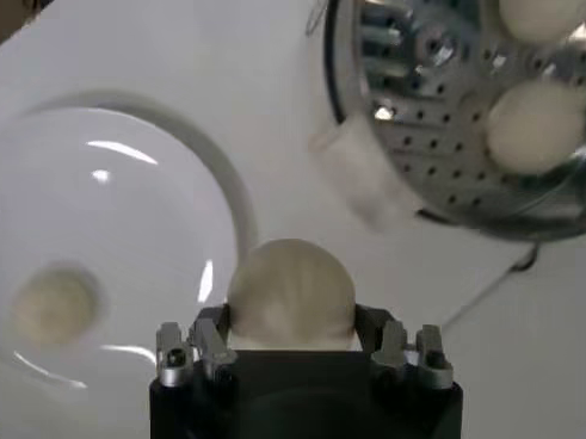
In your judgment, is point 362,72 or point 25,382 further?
point 25,382

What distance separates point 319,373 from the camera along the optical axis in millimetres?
153

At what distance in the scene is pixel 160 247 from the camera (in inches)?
17.52

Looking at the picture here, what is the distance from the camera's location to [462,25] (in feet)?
1.106

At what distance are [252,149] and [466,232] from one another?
0.987 ft

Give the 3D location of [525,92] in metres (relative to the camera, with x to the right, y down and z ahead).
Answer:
(0.190, -0.104, 0.332)

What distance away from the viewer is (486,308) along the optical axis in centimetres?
55.0

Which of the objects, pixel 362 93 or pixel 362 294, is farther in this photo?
pixel 362 294

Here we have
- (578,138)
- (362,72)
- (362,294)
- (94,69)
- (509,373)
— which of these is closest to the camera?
(362,72)

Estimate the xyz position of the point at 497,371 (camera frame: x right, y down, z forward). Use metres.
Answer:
(0.289, 0.216, 0.570)

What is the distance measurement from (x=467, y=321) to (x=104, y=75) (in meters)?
0.545

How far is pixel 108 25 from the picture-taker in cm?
41.1

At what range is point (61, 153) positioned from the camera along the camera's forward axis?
1.338 feet

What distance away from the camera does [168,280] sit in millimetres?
452

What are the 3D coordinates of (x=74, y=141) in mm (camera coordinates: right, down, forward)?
(-231, -83, 406)

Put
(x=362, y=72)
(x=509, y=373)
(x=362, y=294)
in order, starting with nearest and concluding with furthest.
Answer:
1. (x=362, y=72)
2. (x=362, y=294)
3. (x=509, y=373)

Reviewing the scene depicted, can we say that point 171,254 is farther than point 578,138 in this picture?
Yes

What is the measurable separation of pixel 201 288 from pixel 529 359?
47.9 cm

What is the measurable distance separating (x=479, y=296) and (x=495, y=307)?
1.12 inches

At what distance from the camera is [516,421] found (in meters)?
0.590

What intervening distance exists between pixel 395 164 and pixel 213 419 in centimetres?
21.1

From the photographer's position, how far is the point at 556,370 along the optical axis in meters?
0.590

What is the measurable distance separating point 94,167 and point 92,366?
0.767 feet
